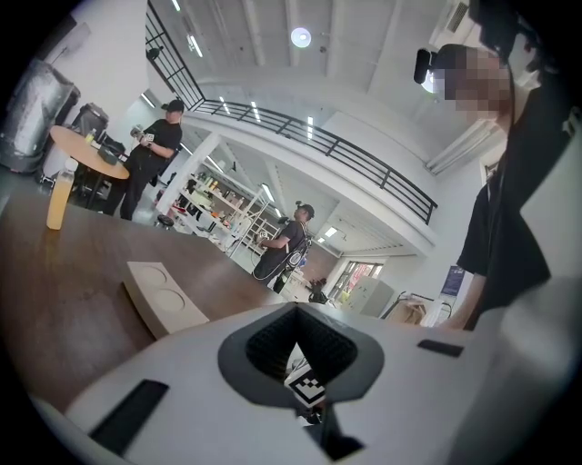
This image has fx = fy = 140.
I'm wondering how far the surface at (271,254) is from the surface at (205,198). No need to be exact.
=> Around 2.1 m.
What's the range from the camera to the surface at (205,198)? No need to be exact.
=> Around 2.5 m.
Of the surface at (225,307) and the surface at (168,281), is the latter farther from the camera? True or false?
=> False.
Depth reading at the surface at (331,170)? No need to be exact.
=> Around 2.2 m.
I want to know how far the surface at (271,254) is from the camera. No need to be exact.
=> Around 1.6 m.
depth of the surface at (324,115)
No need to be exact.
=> Around 4.0 m.
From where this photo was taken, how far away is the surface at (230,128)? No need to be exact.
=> Around 2.6 m.
